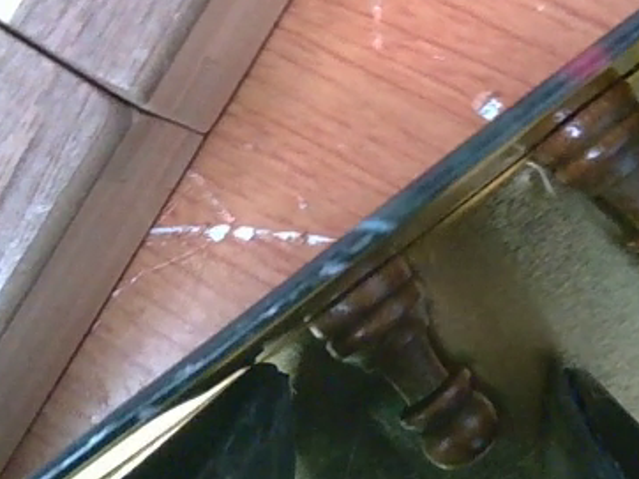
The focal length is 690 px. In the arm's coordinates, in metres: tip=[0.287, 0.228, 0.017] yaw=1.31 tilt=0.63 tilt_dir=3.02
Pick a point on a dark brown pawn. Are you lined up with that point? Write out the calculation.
Dark brown pawn: pixel (376, 331)
Going straight down, the gripper lands at: (425, 395)
Gap right in the picture ≈ -0.007 m
Gap up in the picture ≈ 0.010 m
Picture right, in the arm's axes = (cos(yaw), sin(yaw)) = (cos(1.31), sin(1.31)) = (0.258, 0.966)
Picture up, in the arm's axes = (-sin(yaw), cos(yaw)) = (-0.966, 0.258)
Move = gap right · picture right + gap up · picture up = -0.007 · (0.258, 0.966) + 0.010 · (-0.966, 0.258) = (-0.011, -0.004) m
New position = tip + move = (0.287, 0.228) + (-0.011, -0.004) = (0.276, 0.224) m
Distance to move = √((-0.011)² + (-0.004)²) = 0.012 m
Lined up (within 0.02 m)? 0.012 < 0.02, so yes
